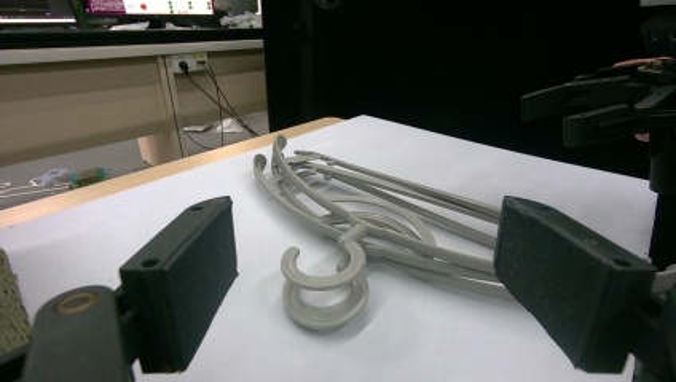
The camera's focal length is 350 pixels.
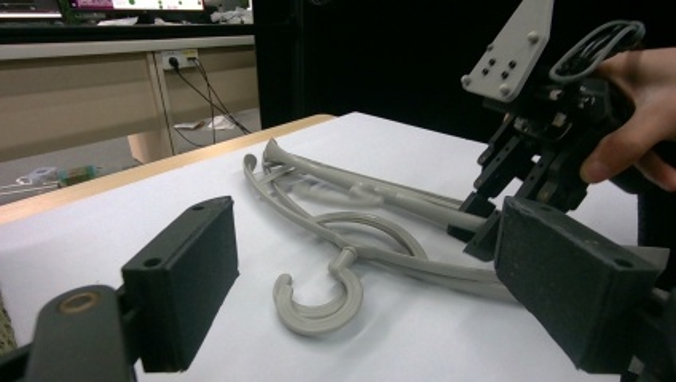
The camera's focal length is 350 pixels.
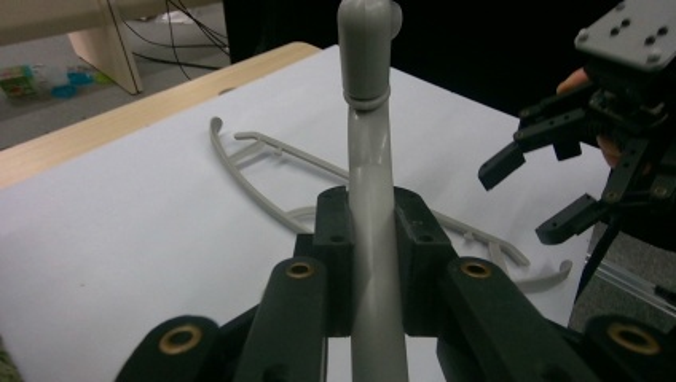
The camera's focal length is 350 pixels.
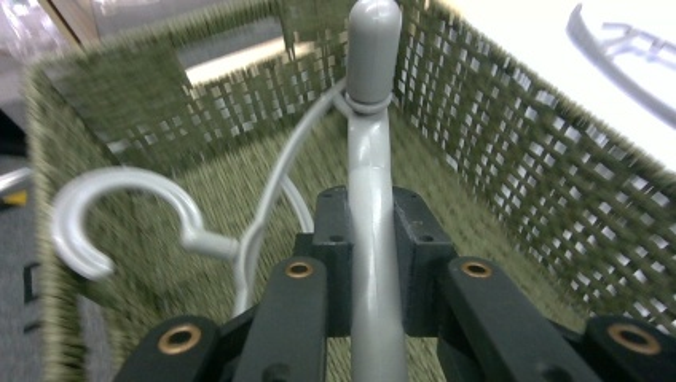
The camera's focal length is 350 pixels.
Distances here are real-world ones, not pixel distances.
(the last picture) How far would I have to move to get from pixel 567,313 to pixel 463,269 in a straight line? Approx. 213mm
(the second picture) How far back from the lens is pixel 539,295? Approx. 83mm
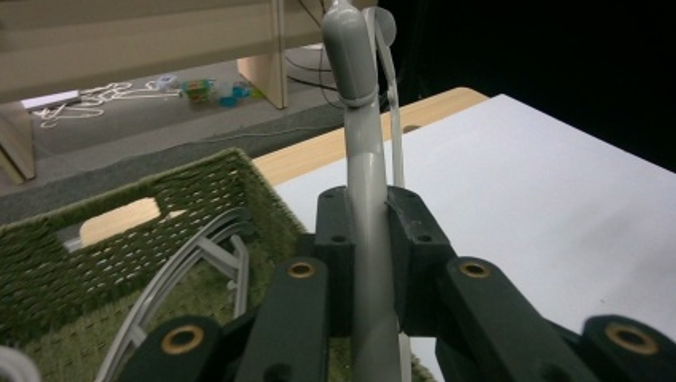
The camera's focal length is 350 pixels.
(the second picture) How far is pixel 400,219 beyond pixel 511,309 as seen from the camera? Approx. 106mm
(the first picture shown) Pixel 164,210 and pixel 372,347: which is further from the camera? Pixel 164,210
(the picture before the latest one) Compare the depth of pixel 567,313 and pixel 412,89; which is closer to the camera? Pixel 567,313
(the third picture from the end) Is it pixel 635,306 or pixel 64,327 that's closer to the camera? Pixel 64,327
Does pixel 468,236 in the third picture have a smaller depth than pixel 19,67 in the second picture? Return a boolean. True
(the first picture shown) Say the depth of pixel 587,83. Approx. 307mm
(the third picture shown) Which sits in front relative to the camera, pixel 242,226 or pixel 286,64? Pixel 242,226
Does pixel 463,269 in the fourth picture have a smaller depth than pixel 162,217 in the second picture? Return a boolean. True
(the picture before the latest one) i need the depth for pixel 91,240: Approx. 176mm
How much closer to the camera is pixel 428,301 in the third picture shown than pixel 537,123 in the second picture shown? 156mm
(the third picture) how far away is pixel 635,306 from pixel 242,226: Approx. 1256mm
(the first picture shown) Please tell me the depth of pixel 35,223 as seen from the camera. Approx. 362mm
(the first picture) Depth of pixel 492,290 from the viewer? Approx. 278mm
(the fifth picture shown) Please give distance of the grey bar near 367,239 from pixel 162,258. Approx. 343mm
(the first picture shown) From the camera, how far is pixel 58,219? Approx. 371mm
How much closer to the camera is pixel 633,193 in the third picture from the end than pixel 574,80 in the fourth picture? 150mm
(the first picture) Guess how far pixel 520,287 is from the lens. Approx. 90mm
